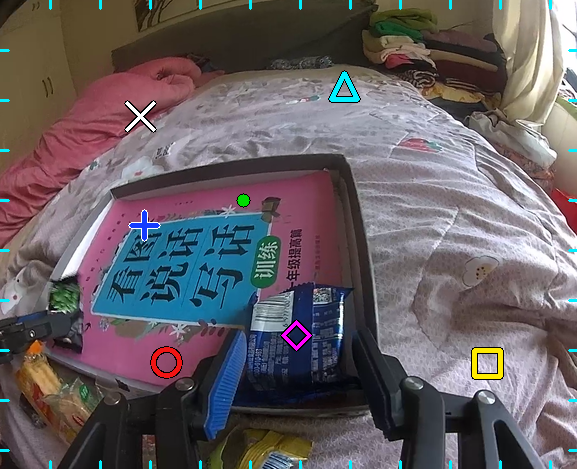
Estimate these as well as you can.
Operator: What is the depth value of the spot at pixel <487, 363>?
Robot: around 12 cm
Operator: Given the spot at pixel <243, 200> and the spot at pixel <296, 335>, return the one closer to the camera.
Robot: the spot at pixel <296, 335>
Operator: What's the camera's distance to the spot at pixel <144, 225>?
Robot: around 26 cm
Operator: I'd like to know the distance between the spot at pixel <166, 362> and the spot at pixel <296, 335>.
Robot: around 9 cm
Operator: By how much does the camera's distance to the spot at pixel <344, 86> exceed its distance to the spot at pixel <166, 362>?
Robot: around 56 cm
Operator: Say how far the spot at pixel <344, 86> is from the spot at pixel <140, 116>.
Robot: around 66 cm
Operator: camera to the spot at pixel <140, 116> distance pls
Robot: around 69 cm
